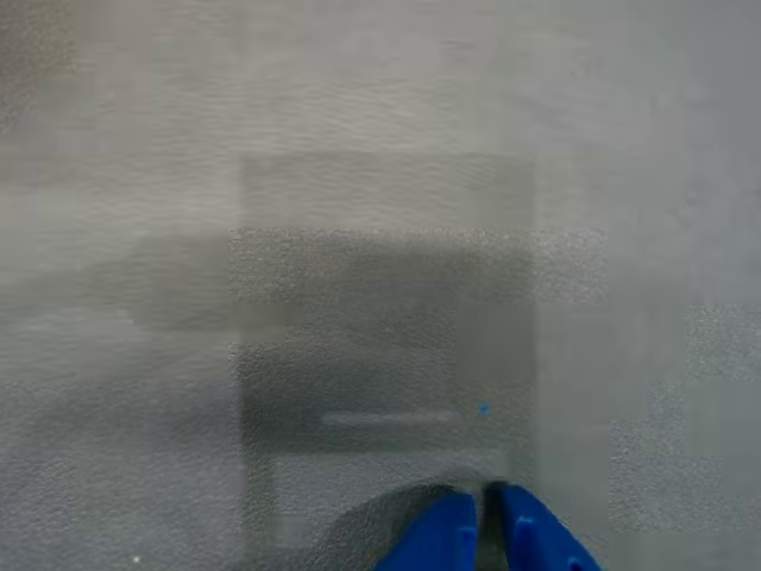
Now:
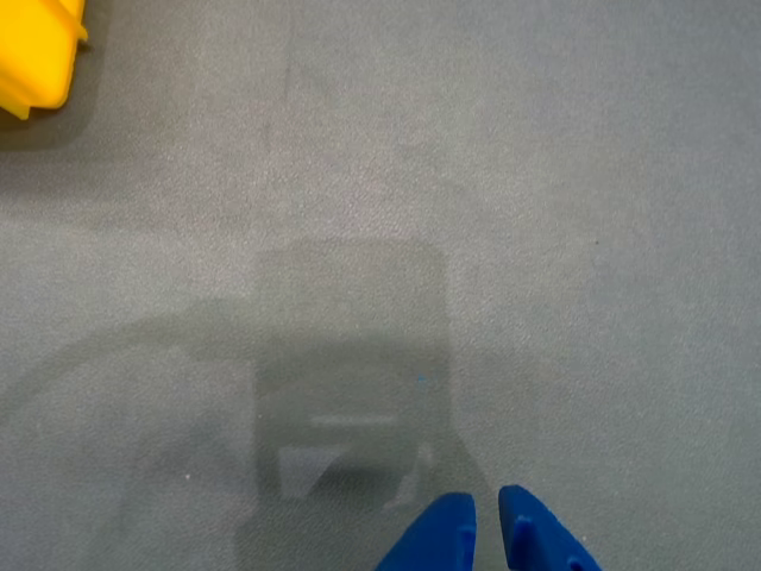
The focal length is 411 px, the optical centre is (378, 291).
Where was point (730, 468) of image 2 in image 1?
out of view
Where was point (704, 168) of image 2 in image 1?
out of view
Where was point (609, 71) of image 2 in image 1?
out of view
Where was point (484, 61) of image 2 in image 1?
out of view
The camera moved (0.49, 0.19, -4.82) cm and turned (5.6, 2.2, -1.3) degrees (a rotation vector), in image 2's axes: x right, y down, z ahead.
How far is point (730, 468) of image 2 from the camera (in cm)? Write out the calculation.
Same point in image 1: out of view, so can't triangulate
Estimated depth ≈ 12.9 cm
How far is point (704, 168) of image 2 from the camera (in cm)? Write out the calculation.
Same point in image 1: out of view, so can't triangulate
Estimated depth ≈ 13.8 cm
